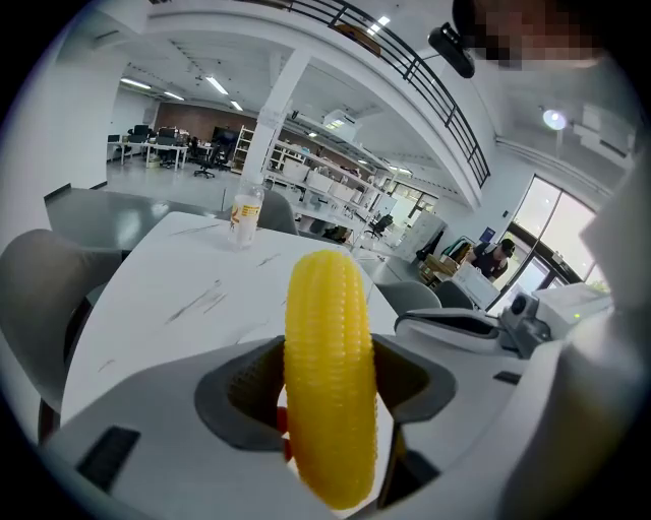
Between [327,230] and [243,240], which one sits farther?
[327,230]

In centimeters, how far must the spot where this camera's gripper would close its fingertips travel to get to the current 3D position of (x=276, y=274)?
28.2

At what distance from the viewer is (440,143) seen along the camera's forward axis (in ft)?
6.380

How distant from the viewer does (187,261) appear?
0.861 ft

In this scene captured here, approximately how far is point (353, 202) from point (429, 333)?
105.44 inches

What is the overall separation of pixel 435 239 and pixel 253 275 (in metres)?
5.156

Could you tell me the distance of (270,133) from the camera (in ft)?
4.765

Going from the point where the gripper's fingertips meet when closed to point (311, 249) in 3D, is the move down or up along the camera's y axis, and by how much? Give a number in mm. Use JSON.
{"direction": "up", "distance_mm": 92}

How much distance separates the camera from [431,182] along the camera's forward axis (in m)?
4.158

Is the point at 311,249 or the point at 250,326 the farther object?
the point at 311,249

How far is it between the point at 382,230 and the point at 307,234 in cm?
351.3

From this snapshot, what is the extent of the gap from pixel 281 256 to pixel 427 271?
12.454ft

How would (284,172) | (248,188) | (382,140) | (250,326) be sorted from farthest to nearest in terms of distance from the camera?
1. (382,140)
2. (284,172)
3. (248,188)
4. (250,326)

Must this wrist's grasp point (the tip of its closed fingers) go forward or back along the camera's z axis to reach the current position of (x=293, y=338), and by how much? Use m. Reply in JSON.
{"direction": "back", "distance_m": 0.024}

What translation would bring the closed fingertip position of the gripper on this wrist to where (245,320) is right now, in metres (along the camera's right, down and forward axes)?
(-0.144, 0.050, 0.125)

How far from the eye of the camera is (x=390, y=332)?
35.9 centimetres

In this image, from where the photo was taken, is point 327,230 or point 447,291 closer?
point 447,291

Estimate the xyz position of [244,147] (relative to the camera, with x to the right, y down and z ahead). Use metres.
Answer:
(-3.014, -4.212, 4.571)

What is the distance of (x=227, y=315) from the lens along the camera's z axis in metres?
0.226

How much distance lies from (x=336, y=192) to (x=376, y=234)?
357.7 centimetres

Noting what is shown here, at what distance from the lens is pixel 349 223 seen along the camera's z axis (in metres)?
2.847

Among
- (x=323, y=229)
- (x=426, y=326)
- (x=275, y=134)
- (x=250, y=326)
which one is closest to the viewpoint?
(x=426, y=326)

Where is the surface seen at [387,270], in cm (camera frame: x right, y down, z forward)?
(124.8, 21.3, 298.0)

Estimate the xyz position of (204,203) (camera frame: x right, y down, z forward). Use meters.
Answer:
(-2.380, -1.123, 2.472)

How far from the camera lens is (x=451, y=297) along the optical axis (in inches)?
35.97

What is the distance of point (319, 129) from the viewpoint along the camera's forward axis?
176.0cm

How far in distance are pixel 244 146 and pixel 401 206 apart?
6256 mm
